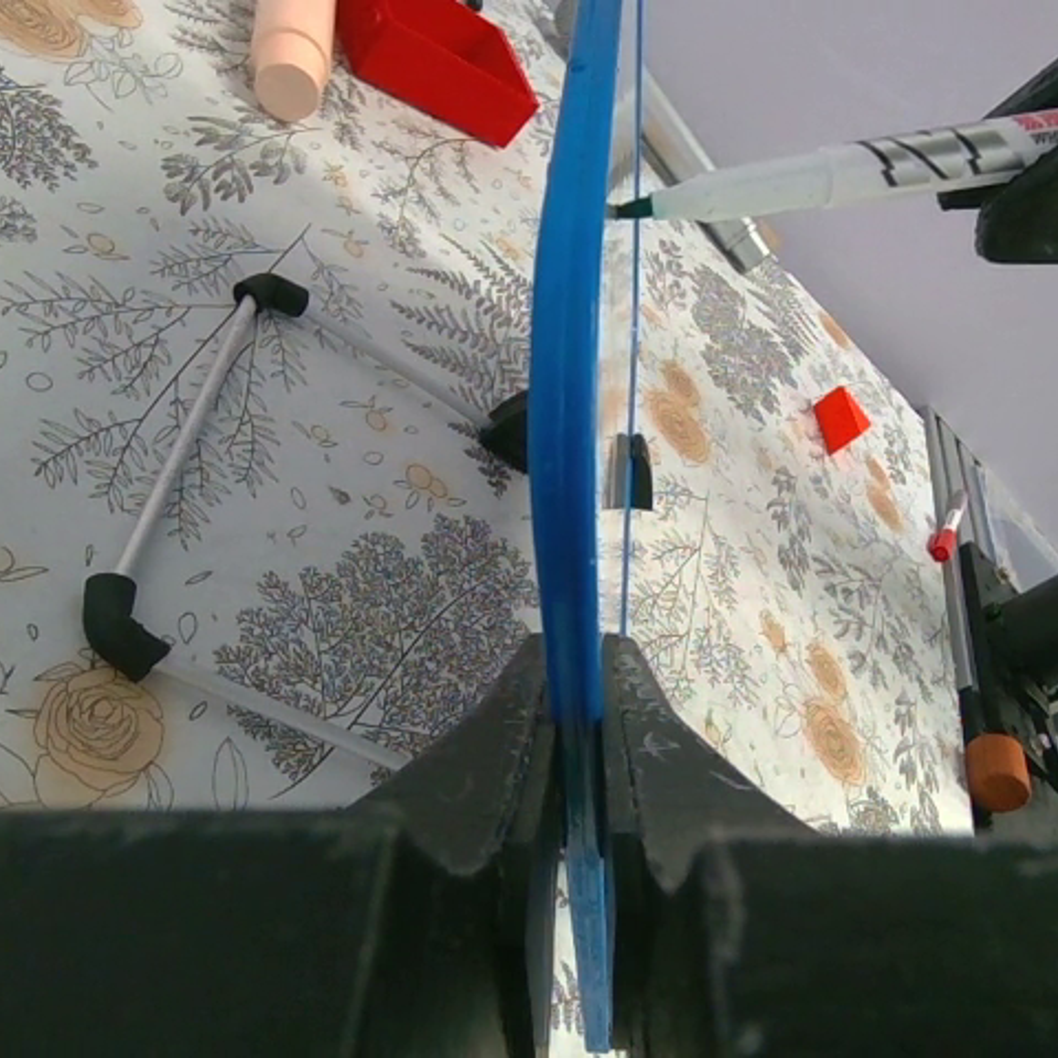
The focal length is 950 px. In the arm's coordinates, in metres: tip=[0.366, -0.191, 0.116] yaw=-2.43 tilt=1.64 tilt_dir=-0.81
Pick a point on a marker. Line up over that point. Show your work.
Marker: pixel (966, 155)
Where the gripper would land: (261, 889)
Offset right in the image ≈ 0.013 m
Offset up in the image ≈ 0.060 m
Image right, in the arm's axes = (cos(yaw), sin(yaw)) = (cos(-2.43), sin(-2.43)) = (-0.757, -0.653)
Image up, in the arm's axes = (-sin(yaw), cos(yaw)) = (0.653, -0.757)
Move = offset right × image right + offset up × image up = 0.013 × (-0.757, -0.653) + 0.060 × (0.653, -0.757) = (0.029, -0.054) m
Target = tip + move = (0.366, -0.191) + (0.029, -0.054) = (0.395, -0.245) m
Distance to move = √(0.029² + (-0.054)²) = 0.061 m
Lined up before the move (within 0.02 m)? 0.061 ≥ 0.02, so no
